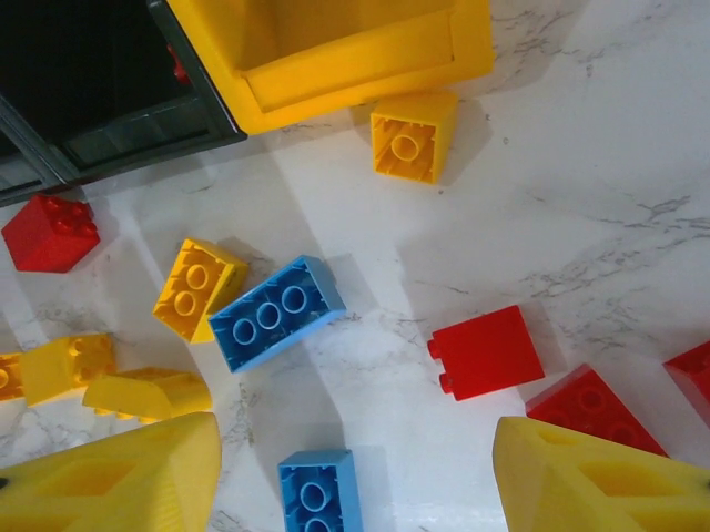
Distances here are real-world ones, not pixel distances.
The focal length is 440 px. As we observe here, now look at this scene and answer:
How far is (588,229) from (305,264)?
0.422 feet

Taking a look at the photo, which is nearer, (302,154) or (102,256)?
(302,154)

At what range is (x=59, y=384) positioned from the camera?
24.8 cm

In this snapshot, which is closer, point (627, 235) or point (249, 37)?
point (627, 235)

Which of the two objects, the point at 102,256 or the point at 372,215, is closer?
the point at 372,215

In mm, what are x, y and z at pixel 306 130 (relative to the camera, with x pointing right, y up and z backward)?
(-26, 76, -238)

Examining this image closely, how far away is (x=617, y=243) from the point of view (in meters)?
0.183

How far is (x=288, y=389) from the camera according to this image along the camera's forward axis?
23.2cm

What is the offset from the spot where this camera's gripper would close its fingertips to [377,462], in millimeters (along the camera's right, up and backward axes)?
(11, -58, -120)

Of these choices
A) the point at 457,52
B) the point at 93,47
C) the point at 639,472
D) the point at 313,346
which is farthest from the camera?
the point at 93,47

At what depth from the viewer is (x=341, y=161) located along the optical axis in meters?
0.229

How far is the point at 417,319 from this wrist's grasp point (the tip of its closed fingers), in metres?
0.122

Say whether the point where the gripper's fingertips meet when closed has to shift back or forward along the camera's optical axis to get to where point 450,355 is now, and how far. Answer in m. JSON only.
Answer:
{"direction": "forward", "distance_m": 0.096}

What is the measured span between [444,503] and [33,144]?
284 millimetres

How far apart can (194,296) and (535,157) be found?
182 millimetres

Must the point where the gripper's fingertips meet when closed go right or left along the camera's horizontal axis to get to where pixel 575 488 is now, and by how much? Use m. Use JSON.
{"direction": "right", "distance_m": 0.031}

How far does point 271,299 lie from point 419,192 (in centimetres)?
9.1

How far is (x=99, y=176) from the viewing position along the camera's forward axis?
25.6 centimetres

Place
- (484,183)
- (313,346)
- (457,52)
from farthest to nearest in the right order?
(313,346) > (484,183) > (457,52)

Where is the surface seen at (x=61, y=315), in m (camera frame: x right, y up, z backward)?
(-0.199, -0.031, -0.294)

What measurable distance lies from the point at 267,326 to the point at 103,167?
0.136 m

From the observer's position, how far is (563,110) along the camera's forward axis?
19.4cm

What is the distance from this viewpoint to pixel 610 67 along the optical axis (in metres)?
0.188

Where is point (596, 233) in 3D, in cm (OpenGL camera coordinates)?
(10.4, 1.6, -18.6)

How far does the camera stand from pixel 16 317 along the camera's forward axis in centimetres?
31.0

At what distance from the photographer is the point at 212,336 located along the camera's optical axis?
239 mm

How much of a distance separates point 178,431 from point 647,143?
8.02 inches
